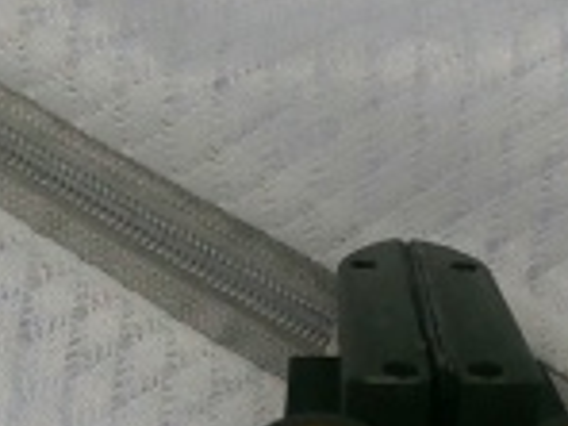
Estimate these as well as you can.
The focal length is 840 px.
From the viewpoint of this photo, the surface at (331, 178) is 14 cm away.
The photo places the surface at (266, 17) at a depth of 15 cm.
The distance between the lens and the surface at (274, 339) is 10 cm.
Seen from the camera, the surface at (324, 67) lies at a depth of 14 cm.
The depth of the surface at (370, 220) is 13 cm.
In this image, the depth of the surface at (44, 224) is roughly 11 cm.
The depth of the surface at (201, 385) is 11 cm.
